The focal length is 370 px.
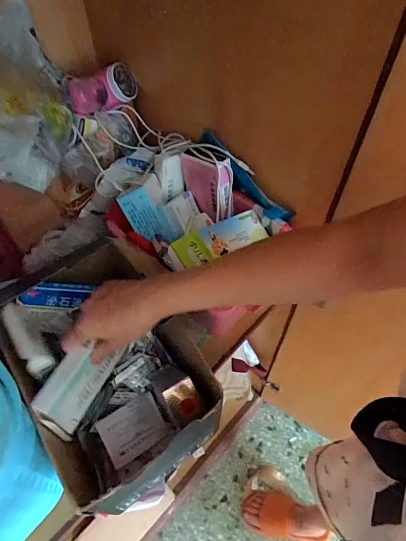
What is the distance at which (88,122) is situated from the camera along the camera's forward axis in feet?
1.884

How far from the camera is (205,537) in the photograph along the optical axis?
1.032 meters

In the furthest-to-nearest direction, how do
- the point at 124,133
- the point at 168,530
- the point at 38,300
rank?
the point at 168,530
the point at 124,133
the point at 38,300

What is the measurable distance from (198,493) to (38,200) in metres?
0.975

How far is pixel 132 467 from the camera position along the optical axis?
1.618 ft

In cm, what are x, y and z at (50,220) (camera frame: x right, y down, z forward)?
(-24.3, -8.0, 59.4)

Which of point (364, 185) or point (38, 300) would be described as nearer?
point (364, 185)

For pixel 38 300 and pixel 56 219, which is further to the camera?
pixel 56 219

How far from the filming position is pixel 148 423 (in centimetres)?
49.8

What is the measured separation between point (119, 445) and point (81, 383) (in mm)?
104

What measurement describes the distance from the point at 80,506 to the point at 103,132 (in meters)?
0.505

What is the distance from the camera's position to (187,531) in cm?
104.9

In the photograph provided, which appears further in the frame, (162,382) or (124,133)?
(124,133)

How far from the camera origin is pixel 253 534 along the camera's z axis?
103.8 centimetres

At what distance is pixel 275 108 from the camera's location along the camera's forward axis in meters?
0.488

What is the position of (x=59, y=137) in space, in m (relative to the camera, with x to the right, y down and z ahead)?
(-0.197, -0.183, 0.513)

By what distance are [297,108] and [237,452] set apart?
1039 millimetres

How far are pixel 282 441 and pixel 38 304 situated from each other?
979 millimetres

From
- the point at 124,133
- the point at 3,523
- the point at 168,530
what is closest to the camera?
the point at 3,523

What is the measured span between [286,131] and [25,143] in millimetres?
350

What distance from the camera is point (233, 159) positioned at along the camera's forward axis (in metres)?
0.540

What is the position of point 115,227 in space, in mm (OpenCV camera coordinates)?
(-133, -65, 566)

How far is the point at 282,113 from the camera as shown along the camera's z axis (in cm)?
49.7
